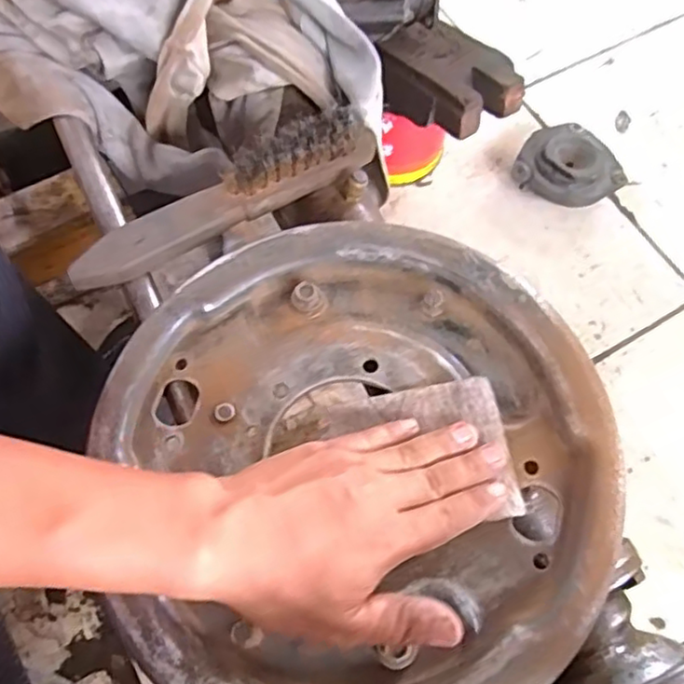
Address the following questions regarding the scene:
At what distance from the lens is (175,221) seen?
43.2 cm

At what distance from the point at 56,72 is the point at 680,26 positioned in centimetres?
92.7

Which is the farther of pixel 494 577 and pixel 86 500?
pixel 494 577

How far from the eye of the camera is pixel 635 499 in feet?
2.36

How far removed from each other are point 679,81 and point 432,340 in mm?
785

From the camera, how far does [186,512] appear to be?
285mm

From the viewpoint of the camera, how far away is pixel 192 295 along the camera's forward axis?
1.356 feet

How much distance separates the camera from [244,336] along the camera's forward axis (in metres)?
0.41

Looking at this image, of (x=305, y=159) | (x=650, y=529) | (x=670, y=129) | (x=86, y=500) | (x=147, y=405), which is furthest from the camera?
(x=670, y=129)

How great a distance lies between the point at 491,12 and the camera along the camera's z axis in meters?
0.99

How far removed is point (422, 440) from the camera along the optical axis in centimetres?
36.7

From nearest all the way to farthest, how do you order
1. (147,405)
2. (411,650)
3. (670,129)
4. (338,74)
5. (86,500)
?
(86,500)
(411,650)
(147,405)
(338,74)
(670,129)

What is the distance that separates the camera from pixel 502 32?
38.70 inches

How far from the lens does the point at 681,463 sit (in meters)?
0.75

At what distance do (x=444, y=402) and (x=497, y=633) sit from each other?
0.13m

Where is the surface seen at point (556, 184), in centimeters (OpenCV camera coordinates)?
(27.7, -20.3, 83.3)

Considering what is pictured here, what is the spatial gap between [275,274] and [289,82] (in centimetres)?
17.5

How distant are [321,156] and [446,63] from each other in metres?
0.32

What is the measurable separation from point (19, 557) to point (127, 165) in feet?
1.13

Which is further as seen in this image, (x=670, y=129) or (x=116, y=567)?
(x=670, y=129)

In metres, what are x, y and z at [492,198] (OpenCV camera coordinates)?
(0.205, -0.195, 0.878)

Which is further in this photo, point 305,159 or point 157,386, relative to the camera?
point 305,159

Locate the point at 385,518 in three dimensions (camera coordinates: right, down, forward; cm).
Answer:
(2.1, 8.6, 31.4)
